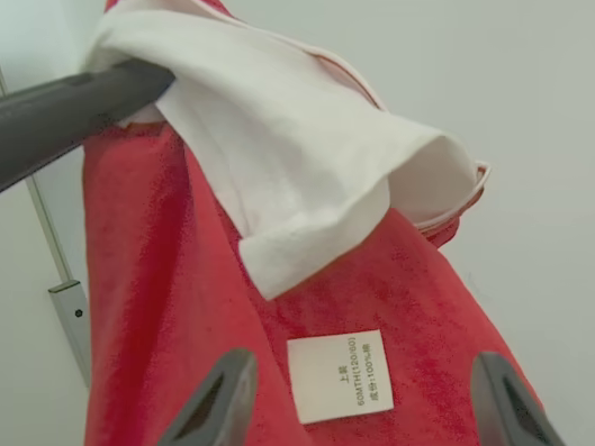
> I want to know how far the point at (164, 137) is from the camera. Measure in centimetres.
17.7cm
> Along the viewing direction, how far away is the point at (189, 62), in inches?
6.9in
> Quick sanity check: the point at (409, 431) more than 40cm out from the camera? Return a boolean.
false
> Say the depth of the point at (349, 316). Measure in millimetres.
165mm
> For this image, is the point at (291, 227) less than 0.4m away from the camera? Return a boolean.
true
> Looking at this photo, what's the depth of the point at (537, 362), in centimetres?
55.0cm
